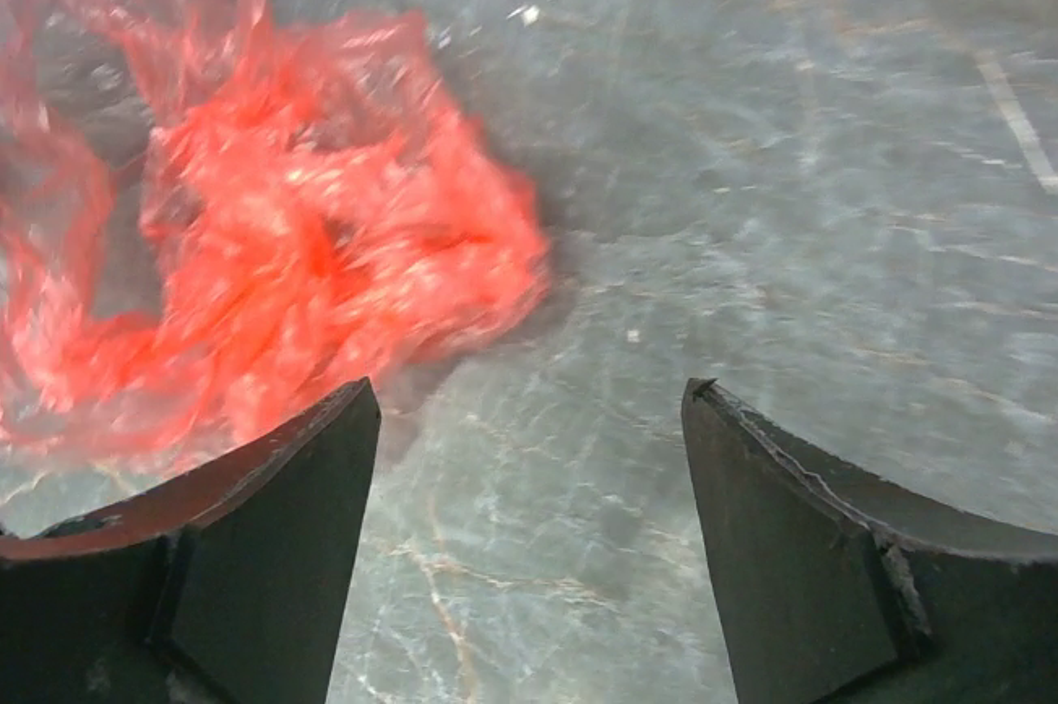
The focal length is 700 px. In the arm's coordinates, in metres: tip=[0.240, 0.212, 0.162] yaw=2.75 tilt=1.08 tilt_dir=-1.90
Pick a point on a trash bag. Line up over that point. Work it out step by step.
Trash bag: at (339, 248)
Going straight down, the gripper lands at: (569, 423)
Gap right in the picture: about -0.087 m
Gap up in the picture: about 0.067 m
Picture right, in the arm's axes = (cos(yaw), sin(yaw)) = (cos(2.75), sin(2.75)) = (-0.924, 0.382)
Picture up, in the arm's axes = (-sin(yaw), cos(yaw)) = (-0.382, -0.924)
Move = gap right * picture right + gap up * picture up = -0.087 * (-0.924, 0.382) + 0.067 * (-0.382, -0.924) = (0.055, -0.095) m
Goal = tip + move = (0.240, 0.212) + (0.055, -0.095) = (0.295, 0.117) m
Length of the move = sqrt(0.055^2 + (-0.095)^2) = 0.110 m
Already lined up (within 0.02 m)? 0.110 >= 0.02, so no
